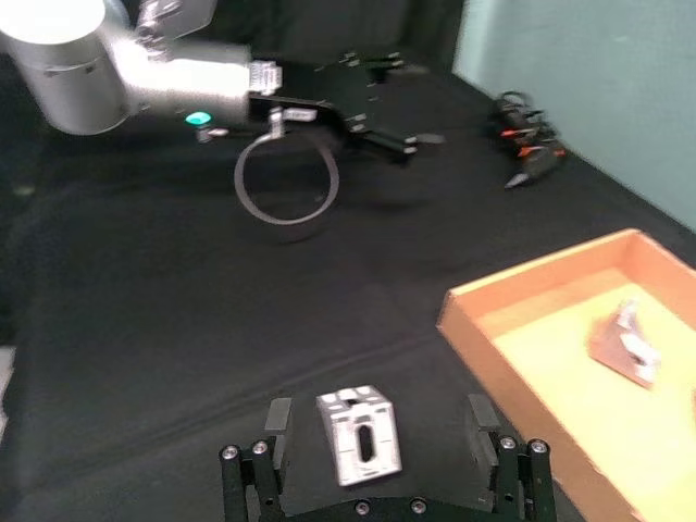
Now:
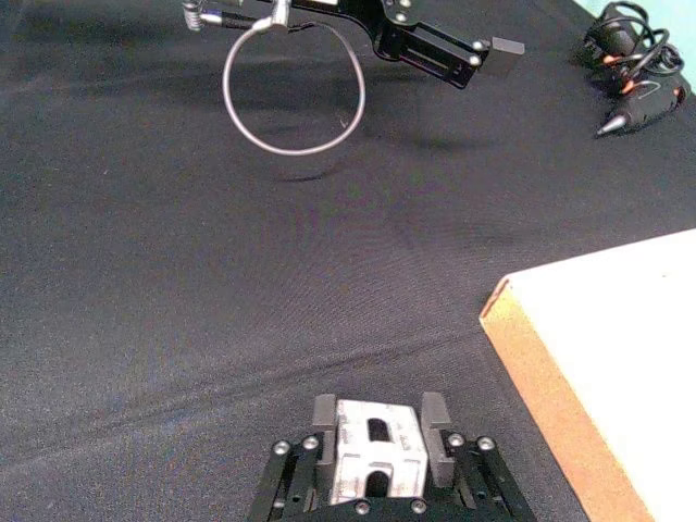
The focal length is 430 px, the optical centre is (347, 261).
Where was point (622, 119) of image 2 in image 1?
[523, 175]
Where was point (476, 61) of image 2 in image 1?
[410, 150]
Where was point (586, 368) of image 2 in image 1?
[516, 350]
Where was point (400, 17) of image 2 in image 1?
[356, 128]
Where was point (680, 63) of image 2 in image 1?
[555, 133]
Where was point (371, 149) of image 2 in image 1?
[342, 215]
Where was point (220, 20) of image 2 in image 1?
[223, 133]
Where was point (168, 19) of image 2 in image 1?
[167, 129]
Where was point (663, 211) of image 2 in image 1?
[560, 239]
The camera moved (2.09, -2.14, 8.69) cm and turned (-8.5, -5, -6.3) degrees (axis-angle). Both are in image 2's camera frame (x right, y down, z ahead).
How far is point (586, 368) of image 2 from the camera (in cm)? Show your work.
In image 1: (516, 350)
Lens distortion: small
With the camera's turn undone = (516, 350) rotated by (8.5, 5, 6.3) degrees = (549, 307)
Shift in y = 307 - 368 = -61 px
Pixels from centre = 307 - 261 = 46 px
Depth = (focal length * move down - pixels from centre * move ahead) / shift = (430 * (-2.14) - 46 * 8.69) / (-61) = (-920.2 - 399.74) / (-61) = -1319.94 / (-61) = 21.6 cm
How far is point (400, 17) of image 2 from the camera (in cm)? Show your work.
In image 1: (356, 128)
Lens distortion: small
With the camera's turn undone = (356, 128) rotated by (8.5, 5, 6.3) degrees = (415, 57)
Shift in y = 57 - 17 = 40 px
Pixels from centre = 57 - 261 = -204 px
Depth = (focal length * move down - pixels from centre * move ahead) / shift = (430 * (-2.14) - (-204) * 8.69) / 40 = (-920.2 - (-1772.76)) / 40 = 852.56 / 40 = 21.3 cm
